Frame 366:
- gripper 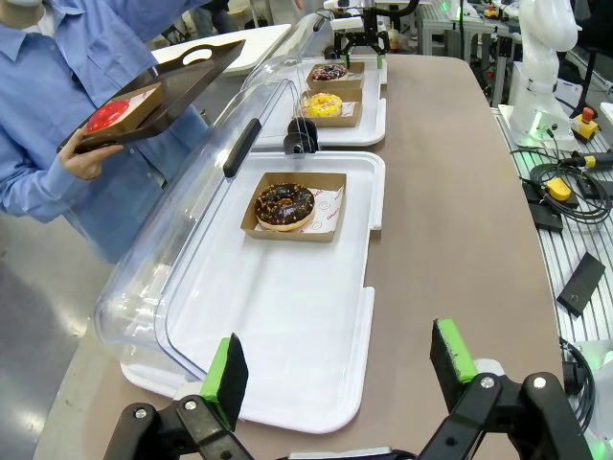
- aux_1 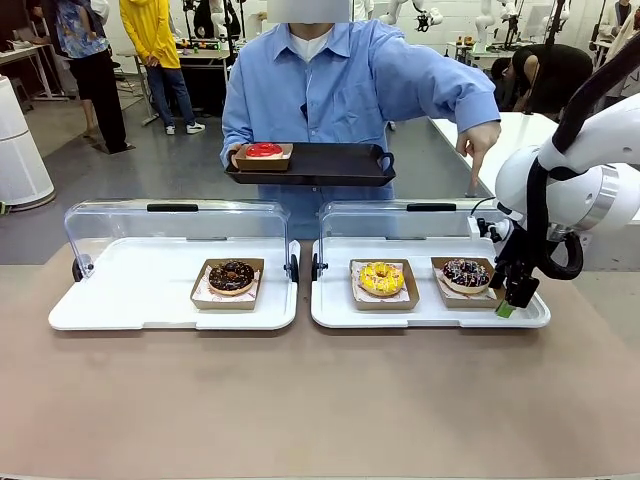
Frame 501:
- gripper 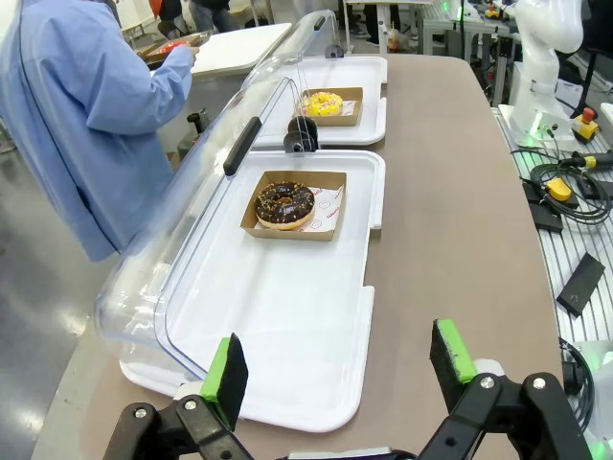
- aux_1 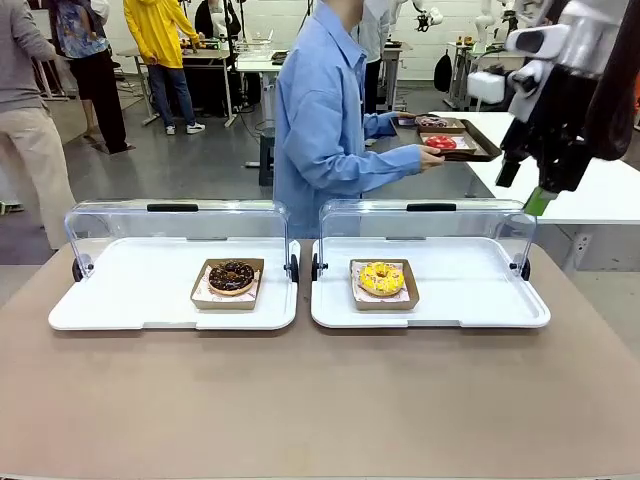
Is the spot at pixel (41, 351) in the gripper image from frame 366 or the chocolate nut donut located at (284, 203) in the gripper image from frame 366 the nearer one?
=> I'd say the chocolate nut donut located at (284, 203) in the gripper image from frame 366.
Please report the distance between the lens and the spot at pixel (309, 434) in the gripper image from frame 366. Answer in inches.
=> I'd say 12.9 inches.
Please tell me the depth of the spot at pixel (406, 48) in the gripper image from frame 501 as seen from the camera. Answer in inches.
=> Estimated at 95.1 inches.
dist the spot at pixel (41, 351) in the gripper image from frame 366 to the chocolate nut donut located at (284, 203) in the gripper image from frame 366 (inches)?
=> Looks like 70.5 inches.
